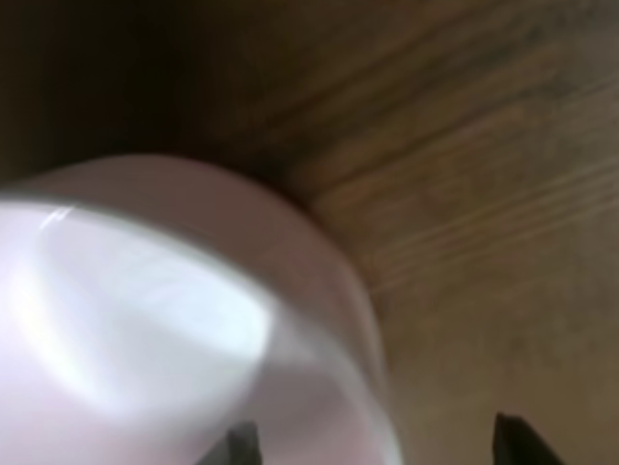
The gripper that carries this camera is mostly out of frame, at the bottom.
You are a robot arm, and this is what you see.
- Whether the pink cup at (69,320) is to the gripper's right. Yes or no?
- No
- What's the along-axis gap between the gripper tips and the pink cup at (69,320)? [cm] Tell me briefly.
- Estimated 6.4 cm.
